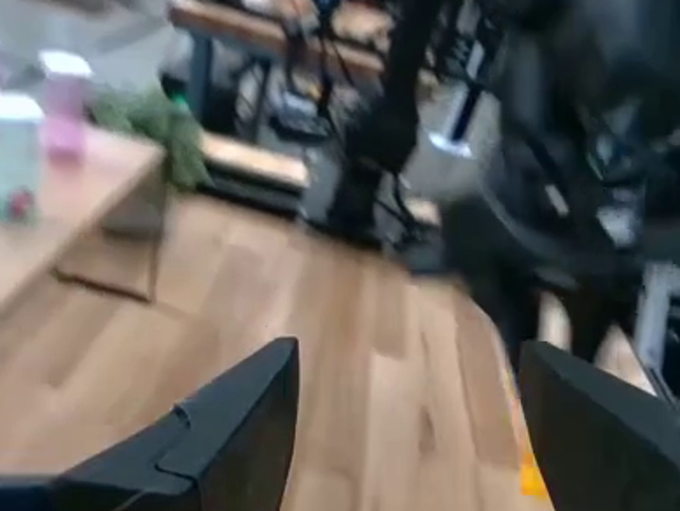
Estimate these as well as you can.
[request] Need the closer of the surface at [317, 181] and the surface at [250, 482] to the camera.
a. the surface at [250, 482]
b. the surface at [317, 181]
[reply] a
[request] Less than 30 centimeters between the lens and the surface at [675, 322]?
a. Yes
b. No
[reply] b
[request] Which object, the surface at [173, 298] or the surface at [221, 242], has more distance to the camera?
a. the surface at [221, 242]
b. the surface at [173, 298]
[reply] a
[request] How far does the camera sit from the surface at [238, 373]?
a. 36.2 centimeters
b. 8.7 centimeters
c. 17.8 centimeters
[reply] b
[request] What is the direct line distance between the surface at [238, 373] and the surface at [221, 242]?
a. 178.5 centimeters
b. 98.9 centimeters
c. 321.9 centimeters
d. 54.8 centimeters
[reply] d
